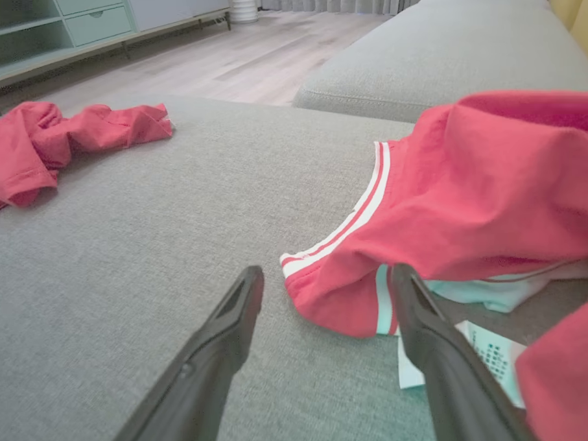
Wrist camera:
the pale cabinet at pixel (90, 19) distance to camera (cm): 199
sensor-to-surface at (450, 428) distance (cm): 6
the surface at (549, 107) depth from viewpoint (cm): 15
depth of the surface at (572, 432) (cm): 9
the surface at (285, 16) observed depth (cm): 343
